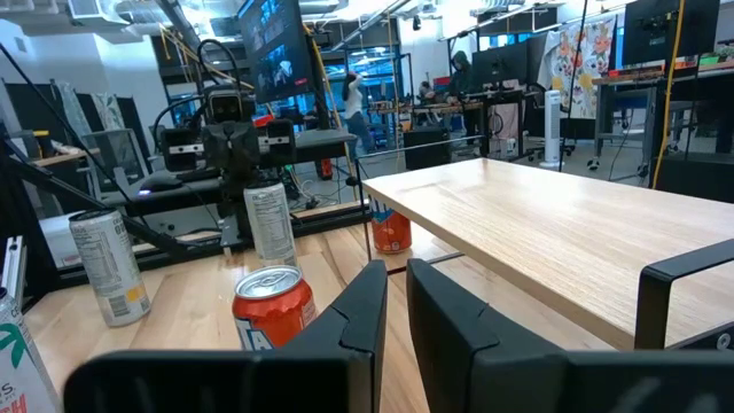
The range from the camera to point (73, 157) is 2553 mm.
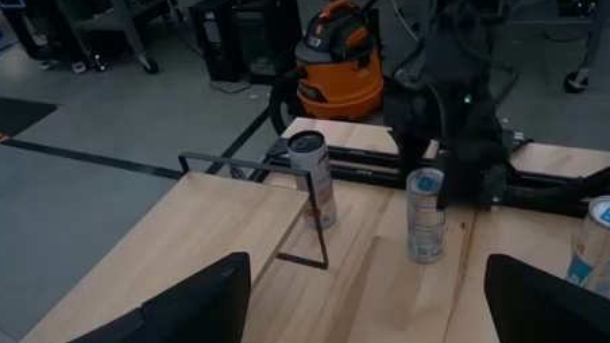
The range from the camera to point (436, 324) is 538 mm.
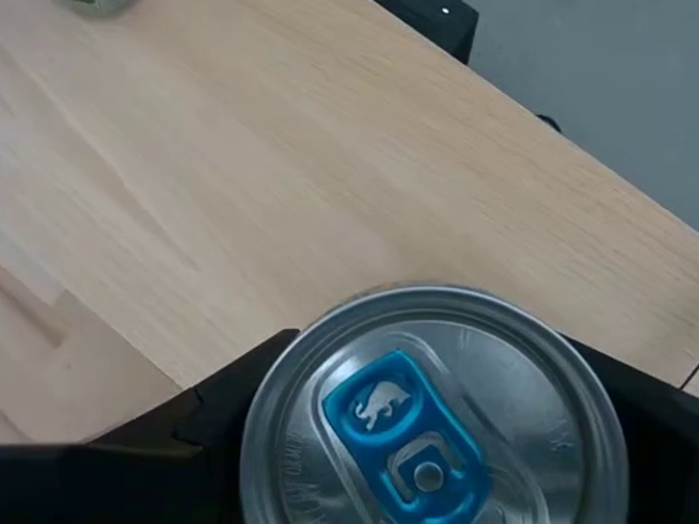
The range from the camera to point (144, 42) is 235 mm.
